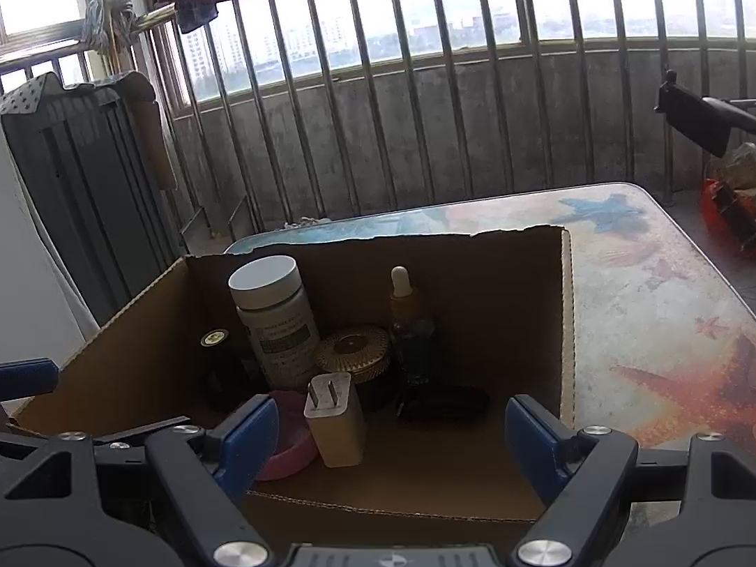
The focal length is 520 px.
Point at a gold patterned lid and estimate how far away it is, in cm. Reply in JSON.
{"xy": [356, 351], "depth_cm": 37.4}
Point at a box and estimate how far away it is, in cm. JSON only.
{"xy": [496, 291], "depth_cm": 34.6}
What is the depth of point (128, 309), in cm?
37.8
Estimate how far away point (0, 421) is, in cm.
76.0
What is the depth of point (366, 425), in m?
0.363
